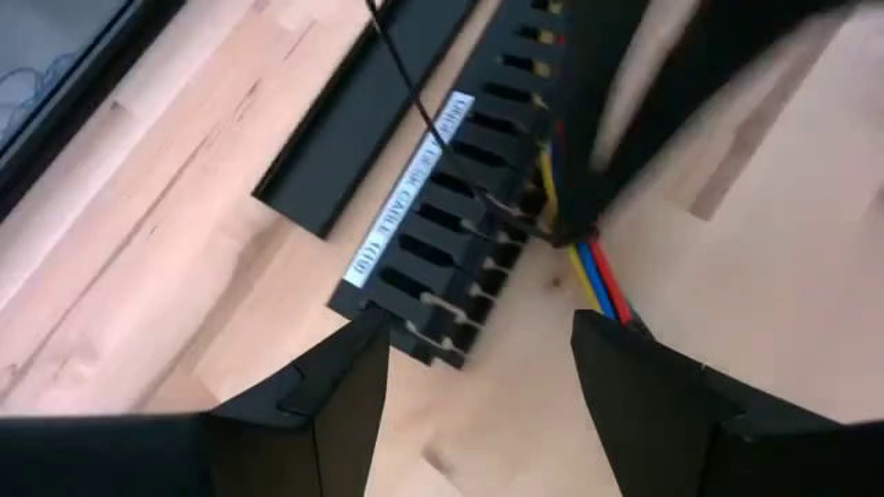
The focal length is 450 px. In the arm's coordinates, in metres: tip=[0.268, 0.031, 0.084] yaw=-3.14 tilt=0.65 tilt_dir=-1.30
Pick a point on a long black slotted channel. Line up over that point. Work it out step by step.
Long black slotted channel: at (457, 207)
Where the gripper would land: (513, 353)
Gap right in the image ≈ -0.017 m
Gap up in the image ≈ 0.055 m
Image right, in the arm's axes = (cos(yaw), sin(yaw)) = (cos(-3.14), sin(-3.14)) = (-1.000, -0.002)
Image up, in the arm's axes = (-sin(yaw), cos(yaw)) = (0.002, -1.000)
Move = gap right × image right + gap up × image up = -0.017 × (-1.000, -0.002) + 0.055 × (0.002, -1.000) = (0.017, -0.055) m
Target = tip + move = (0.268, 0.031) + (0.017, -0.055) = (0.285, -0.024) m
Distance to move = √(0.017² + (-0.055)²) = 0.058 m
Lined up to begin with (within 0.02 m)? 0.058 ≥ 0.02, so no
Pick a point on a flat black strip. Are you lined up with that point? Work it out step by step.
Flat black strip: at (352, 138)
Where the gripper would land: (513, 353)
Gap right in the image ≈ -0.085 m
Gap up in the image ≈ 0.120 m
Image right, in the arm's axes = (cos(yaw), sin(yaw)) = (cos(-3.14), sin(-3.14)) = (-1.000, -0.002)
Image up, in the arm's axes = (-sin(yaw), cos(yaw)) = (0.002, -1.000)
Move = gap right × image right + gap up × image up = -0.085 × (-1.000, -0.002) + 0.120 × (0.002, -1.000) = (0.085, -0.120) m
Target = tip + move = (0.268, 0.031) + (0.085, -0.120) = (0.353, -0.089) m
Distance to move = √(0.085² + (-0.120)²) = 0.147 m
Lined up (within 0.02 m)? 0.147 ≥ 0.02, so no
